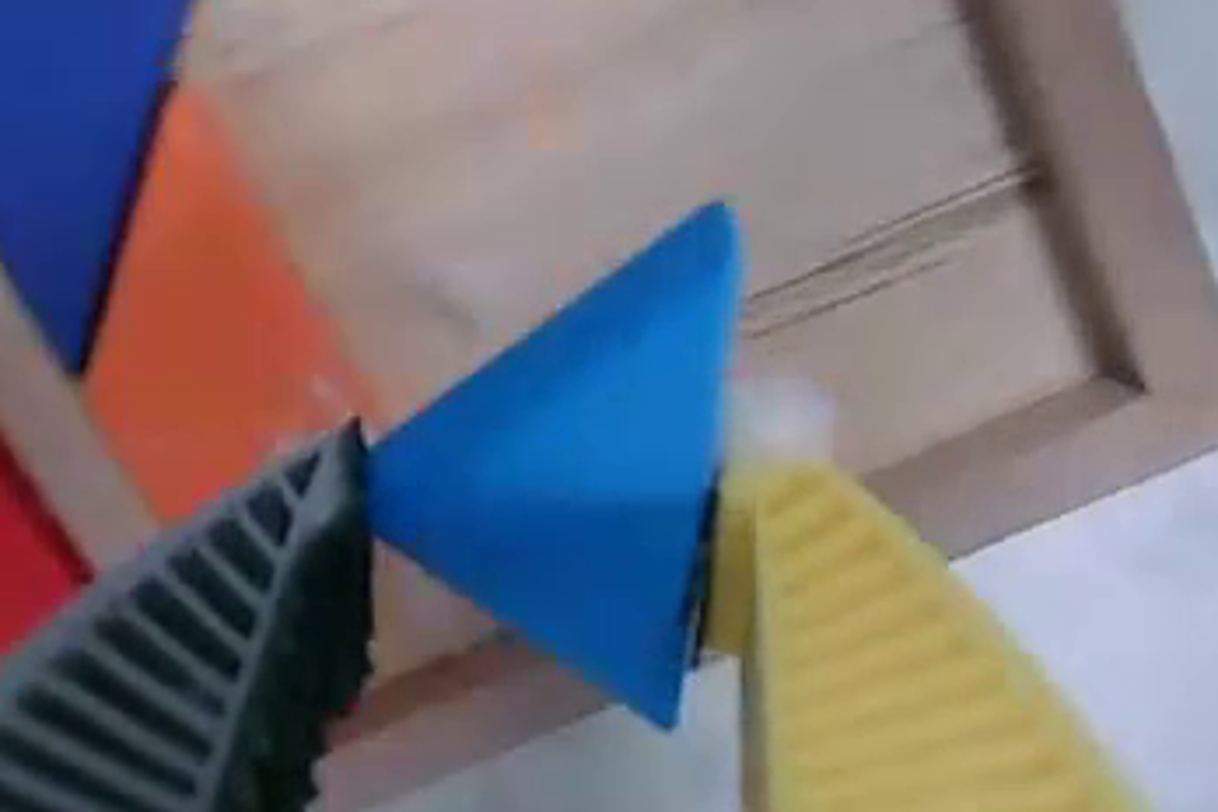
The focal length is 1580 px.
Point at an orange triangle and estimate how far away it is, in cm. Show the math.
Position in the image: (211, 351)
Edge pixels: (96, 347), (286, 243)
Apparent size = √((286 - 96)² + (347 - 243)²) = 217 px
True size ≈ 2.4 cm
Depth = focal length × true size / apparent size = 1580 × 2.4 / 217 = 17.5 cm
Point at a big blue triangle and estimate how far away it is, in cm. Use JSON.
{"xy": [57, 12], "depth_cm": 16.2}
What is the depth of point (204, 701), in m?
0.097
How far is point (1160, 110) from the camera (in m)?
0.168
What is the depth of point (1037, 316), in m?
0.174
